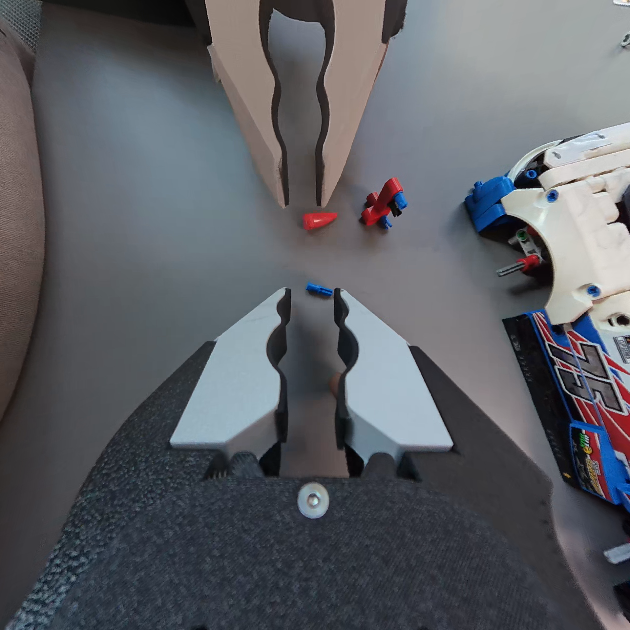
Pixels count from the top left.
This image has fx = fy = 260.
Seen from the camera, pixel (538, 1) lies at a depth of 7.7 inches.
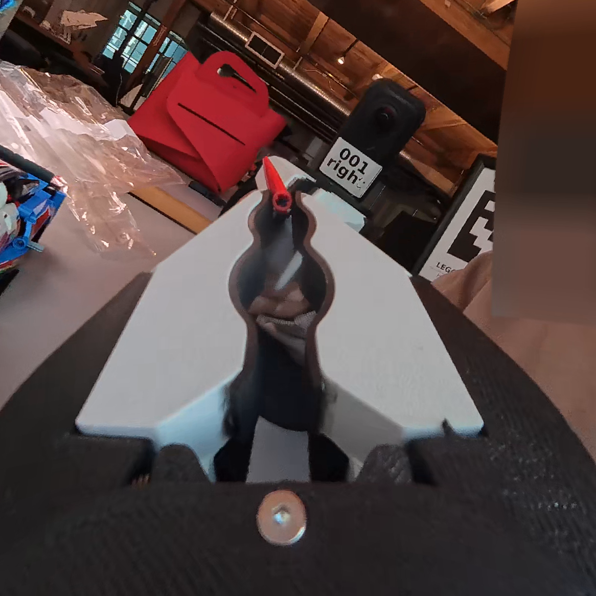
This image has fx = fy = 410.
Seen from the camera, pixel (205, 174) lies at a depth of 39.1 inches.
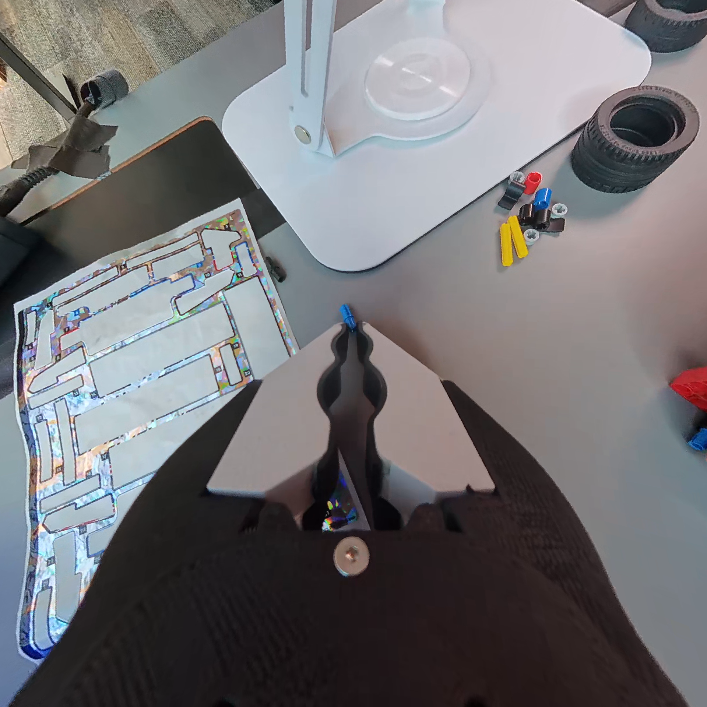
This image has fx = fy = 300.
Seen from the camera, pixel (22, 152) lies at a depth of 50.9 inches.
